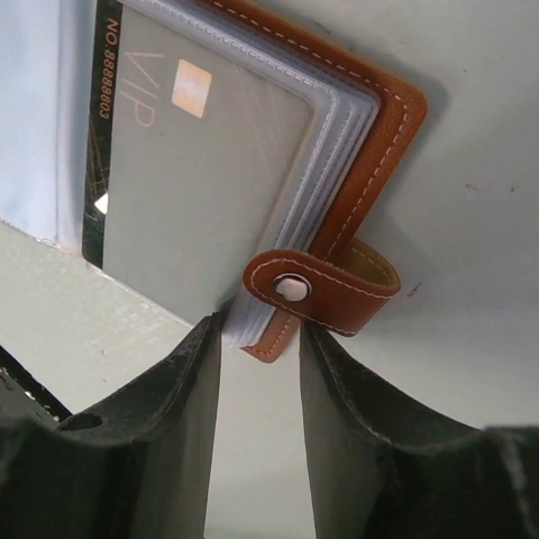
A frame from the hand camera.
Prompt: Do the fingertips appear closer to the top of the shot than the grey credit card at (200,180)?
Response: No.

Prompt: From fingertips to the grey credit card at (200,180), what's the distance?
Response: The gap is 5.1 cm.

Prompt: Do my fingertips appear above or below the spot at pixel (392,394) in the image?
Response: In the image, the fingertips are above the spot at pixel (392,394).

